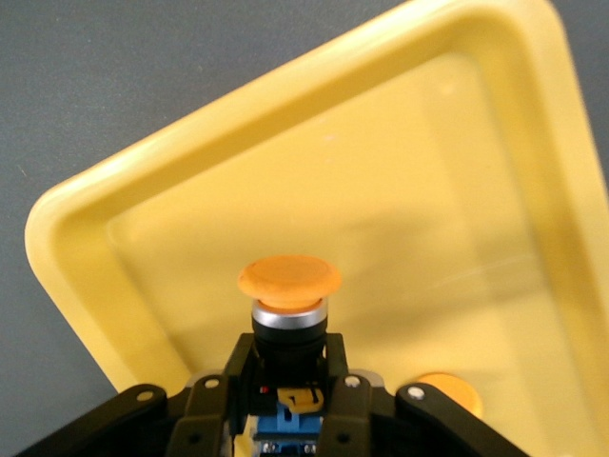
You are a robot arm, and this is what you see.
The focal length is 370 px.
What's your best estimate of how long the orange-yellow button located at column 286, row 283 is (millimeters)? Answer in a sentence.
The estimate for the length of the orange-yellow button located at column 286, row 283 is 37mm.
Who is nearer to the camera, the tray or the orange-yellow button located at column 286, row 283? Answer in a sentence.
Out of the tray and the orange-yellow button located at column 286, row 283, closest to the camera is the orange-yellow button.
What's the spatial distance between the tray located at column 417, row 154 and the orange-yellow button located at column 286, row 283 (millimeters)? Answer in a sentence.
In the real scene, the tray located at column 417, row 154 and the orange-yellow button located at column 286, row 283 are separated by 103mm, point to point.
